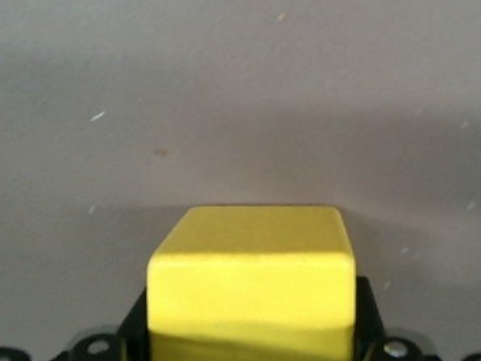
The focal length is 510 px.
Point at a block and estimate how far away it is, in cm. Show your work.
Position in the image: (249, 295)
Endpoints: (148, 319), (355, 319)
Span in the image = 355 - 148 = 207 px
Actual span ≈ 4.9 cm
Distance = focal length × actual span / span in the image = 510 × 4.9 / 207 = 12.1 cm
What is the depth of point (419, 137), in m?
0.16
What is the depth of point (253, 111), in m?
0.16
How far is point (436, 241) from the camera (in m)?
0.17
